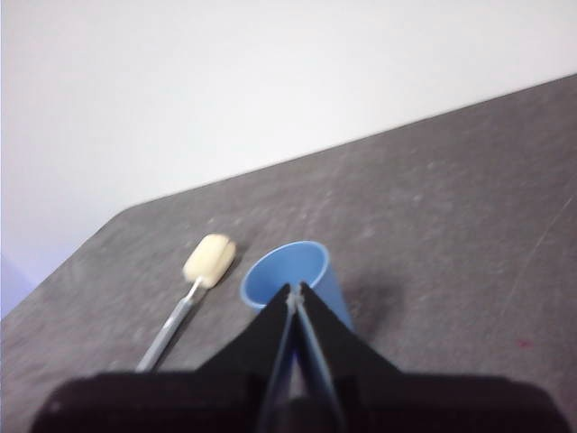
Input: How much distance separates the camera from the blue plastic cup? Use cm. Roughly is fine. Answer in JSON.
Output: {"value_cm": 36}
